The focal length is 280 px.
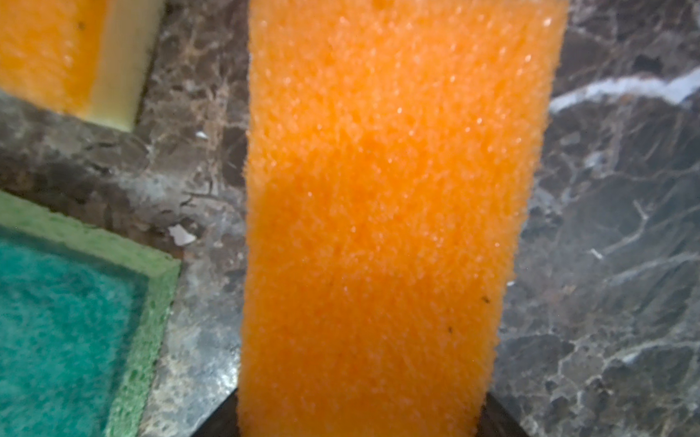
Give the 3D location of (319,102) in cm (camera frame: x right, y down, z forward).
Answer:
(-0.7, -2.5, 6.6)

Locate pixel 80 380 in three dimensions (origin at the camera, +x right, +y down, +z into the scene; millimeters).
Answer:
(-73, 41, 75)

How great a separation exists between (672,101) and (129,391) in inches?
7.25

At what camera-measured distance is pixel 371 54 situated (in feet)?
0.215

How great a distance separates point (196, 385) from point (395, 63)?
112 mm

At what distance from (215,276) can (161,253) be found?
0.018m

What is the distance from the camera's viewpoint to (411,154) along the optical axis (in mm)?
66

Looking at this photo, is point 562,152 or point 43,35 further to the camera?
point 562,152

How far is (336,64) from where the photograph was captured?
0.216 feet

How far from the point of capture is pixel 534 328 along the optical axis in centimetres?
9.2

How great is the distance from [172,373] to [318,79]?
0.100m

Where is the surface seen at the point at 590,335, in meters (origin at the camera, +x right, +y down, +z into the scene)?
(0.083, 0.038, 0.092)

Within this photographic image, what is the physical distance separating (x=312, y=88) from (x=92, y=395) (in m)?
0.096

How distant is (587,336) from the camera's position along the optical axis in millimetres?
92

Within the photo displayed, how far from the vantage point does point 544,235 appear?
0.291 feet

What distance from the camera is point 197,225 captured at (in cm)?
8.9

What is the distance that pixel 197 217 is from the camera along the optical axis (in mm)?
88

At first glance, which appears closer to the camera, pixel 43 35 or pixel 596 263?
pixel 43 35

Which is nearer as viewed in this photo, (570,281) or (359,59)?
(359,59)

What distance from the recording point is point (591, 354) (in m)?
0.093
